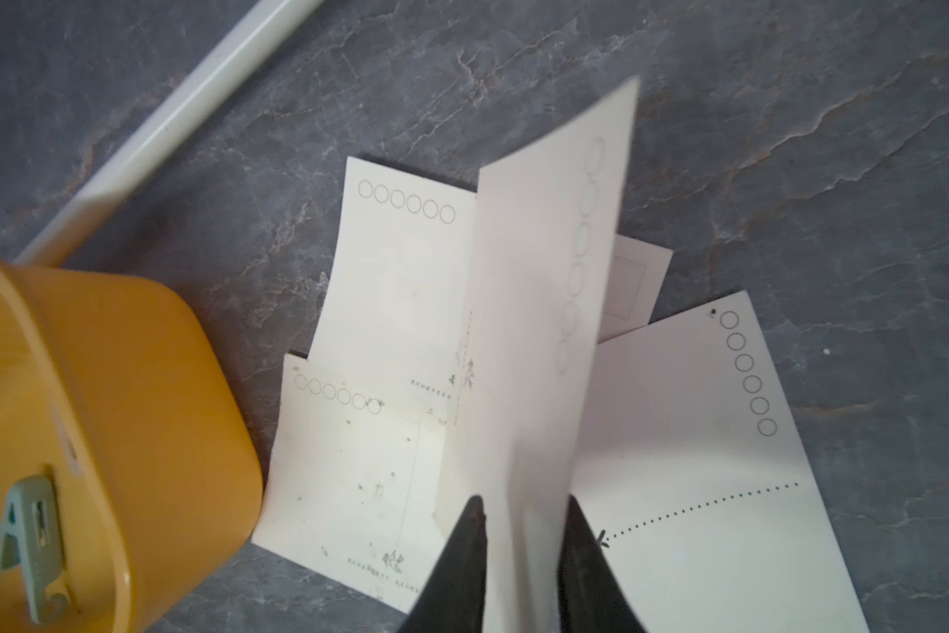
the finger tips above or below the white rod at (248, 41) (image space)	Below.
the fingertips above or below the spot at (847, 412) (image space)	Below.
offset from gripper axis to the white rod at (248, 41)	11 cm to the left and 12 cm up.
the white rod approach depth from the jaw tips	12 cm.
